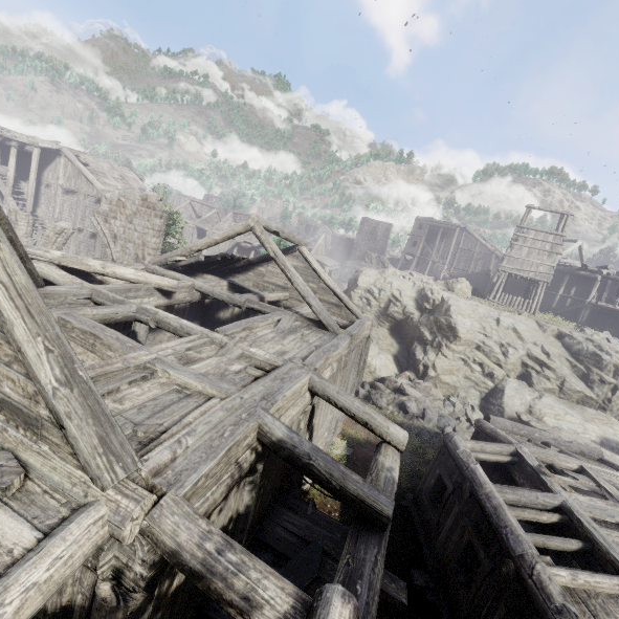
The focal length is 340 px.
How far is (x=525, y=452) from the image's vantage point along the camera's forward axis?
10711mm

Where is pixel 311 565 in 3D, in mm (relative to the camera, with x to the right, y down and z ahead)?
(38, 4816, 6465)

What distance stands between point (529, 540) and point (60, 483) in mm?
8513

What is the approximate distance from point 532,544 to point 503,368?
15581 millimetres

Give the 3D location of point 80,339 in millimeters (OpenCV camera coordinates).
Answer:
(-4550, 595, 6618)

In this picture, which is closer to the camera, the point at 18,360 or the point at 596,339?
the point at 18,360

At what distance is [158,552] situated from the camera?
3239 millimetres

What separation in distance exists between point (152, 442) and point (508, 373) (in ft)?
71.5

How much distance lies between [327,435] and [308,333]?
404 cm

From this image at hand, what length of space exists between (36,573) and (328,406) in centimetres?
917

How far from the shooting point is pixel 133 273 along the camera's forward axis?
10.9 m

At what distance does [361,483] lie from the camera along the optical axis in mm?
5047

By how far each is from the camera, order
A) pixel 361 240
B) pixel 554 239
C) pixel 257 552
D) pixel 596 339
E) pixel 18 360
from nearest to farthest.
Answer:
pixel 18 360, pixel 257 552, pixel 596 339, pixel 554 239, pixel 361 240

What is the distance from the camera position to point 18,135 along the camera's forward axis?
1041 inches

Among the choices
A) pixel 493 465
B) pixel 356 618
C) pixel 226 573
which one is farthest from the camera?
pixel 493 465

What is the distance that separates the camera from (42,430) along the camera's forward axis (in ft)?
11.7

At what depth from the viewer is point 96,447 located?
336 cm

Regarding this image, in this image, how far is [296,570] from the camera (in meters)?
6.30

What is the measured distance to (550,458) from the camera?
11.0m

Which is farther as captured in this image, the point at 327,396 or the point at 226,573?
the point at 327,396

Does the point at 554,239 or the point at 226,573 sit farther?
the point at 554,239

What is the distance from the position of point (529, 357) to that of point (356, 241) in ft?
155

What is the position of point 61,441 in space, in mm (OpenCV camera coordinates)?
(-2579, 1367, 3494)
